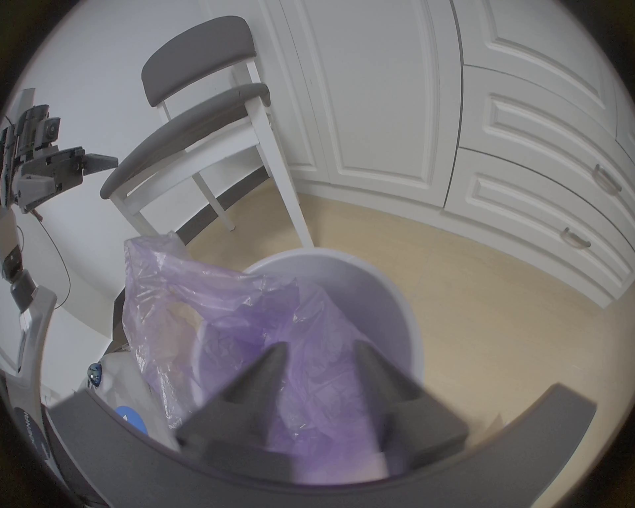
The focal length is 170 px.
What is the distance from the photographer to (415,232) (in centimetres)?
48.8

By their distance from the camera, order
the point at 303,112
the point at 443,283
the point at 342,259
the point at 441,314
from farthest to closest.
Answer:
1. the point at 303,112
2. the point at 443,283
3. the point at 441,314
4. the point at 342,259

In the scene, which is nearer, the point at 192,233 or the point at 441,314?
the point at 441,314

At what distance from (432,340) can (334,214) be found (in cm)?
50.8

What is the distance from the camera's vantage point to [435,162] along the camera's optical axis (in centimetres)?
34.0

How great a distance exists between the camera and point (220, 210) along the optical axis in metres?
0.672

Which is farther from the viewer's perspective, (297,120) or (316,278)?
(297,120)

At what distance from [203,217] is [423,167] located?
3.343ft

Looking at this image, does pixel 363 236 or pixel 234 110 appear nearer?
pixel 234 110

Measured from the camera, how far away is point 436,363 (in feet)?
0.861

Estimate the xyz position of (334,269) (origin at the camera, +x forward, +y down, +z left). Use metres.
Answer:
(0.200, 0.018, -0.021)

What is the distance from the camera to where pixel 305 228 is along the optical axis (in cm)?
38.0

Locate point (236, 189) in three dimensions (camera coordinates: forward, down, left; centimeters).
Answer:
(91.8, -38.5, 47.4)

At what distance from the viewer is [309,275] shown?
0.221m

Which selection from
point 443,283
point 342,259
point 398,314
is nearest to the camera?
point 398,314

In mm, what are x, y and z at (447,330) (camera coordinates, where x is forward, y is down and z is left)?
(297, 163, -280)

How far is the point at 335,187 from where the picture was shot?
63.7 cm

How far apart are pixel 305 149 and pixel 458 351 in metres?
0.741

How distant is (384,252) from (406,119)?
1.151 feet

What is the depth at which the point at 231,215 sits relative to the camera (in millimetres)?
855

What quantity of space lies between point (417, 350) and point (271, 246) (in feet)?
1.838

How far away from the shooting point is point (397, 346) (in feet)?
0.435

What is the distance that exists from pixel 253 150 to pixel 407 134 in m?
0.890
